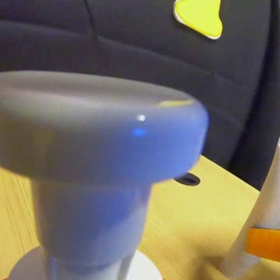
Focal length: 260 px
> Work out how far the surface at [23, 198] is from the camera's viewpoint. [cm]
28.7
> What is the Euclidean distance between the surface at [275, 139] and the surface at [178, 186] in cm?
48.7
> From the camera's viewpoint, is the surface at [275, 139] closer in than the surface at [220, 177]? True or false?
false
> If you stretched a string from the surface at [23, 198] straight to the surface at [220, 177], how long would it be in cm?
38.7
